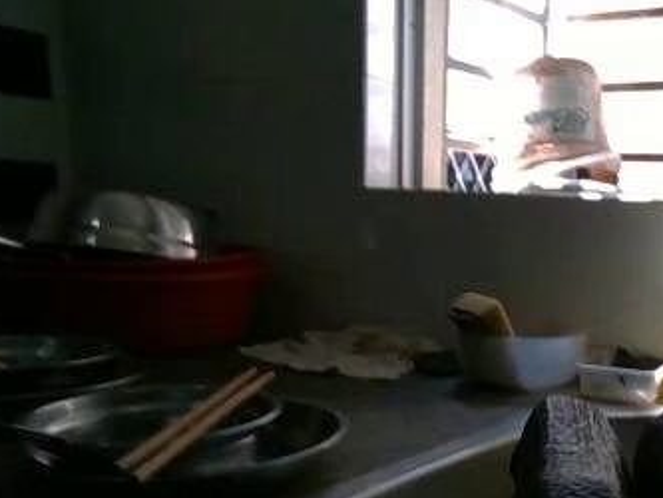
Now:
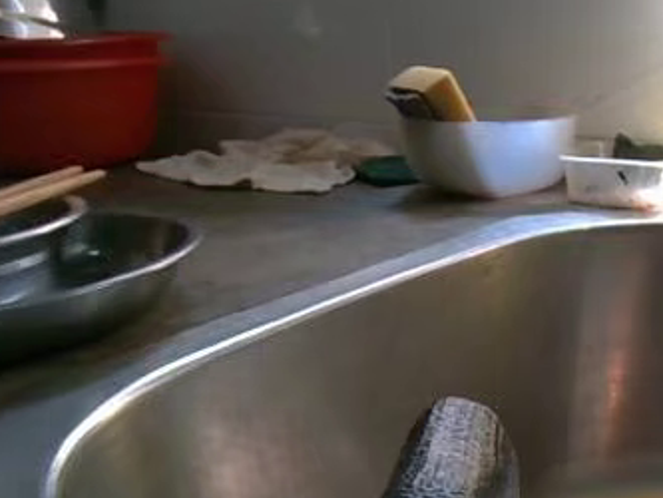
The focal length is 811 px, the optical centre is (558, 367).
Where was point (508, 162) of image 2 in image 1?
[537, 366]
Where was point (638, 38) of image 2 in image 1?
[634, 279]
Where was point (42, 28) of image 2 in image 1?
[184, 248]
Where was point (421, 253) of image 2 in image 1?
[480, 434]
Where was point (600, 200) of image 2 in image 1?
[605, 396]
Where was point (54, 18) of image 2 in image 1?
[191, 240]
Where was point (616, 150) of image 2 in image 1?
[616, 358]
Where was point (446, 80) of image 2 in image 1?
[496, 308]
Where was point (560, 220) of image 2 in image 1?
hidden
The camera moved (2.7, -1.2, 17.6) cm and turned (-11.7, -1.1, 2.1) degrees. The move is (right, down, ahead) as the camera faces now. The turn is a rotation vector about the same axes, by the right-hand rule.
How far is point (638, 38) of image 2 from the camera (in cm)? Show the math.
Same point in image 1: (634, 279)
Lens distortion: small
Without the rotation = (634, 279) rotated by (11.7, 1.1, -2.1) degrees = (647, 102)
Disparity in y = 102 − 38 = 64 px
Pixels from centre = 102 − 367 = -265 px
Depth = (focal length × move down − pixels from centre × move ahead) / disparity = (811 × (-1.2) − (-265) × 17.6) / 64 = (-973.2 − (-4664)) / 64 = 3690.8 / 64 = 57.7 cm
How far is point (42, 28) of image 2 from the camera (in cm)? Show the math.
Same point in image 1: (184, 248)
Lens distortion: small
Without the rotation = (184, 248) rotated by (11.7, 1.1, -2.1) degrees = (177, 88)
Disparity in x = 177 − 42 = 135 px
Pixels from centre = 177 − 558 = -381 px
Depth = (focal length × move right − pixels from centre × move ahead) / disparity = (811 × 2.7 − (-381) × 17.6) / 135 = (2189.7 − (-6705.6)) / 135 = 8895.3 / 135 = 65.9 cm
